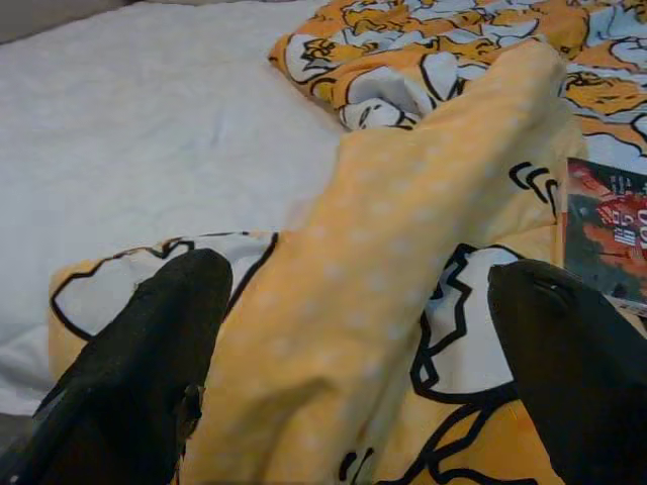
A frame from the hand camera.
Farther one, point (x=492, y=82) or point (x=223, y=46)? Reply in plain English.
The farther one is point (x=223, y=46).
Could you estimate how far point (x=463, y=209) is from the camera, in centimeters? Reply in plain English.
About 28.0 centimeters from the camera.
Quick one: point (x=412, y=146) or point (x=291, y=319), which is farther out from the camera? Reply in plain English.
point (x=412, y=146)
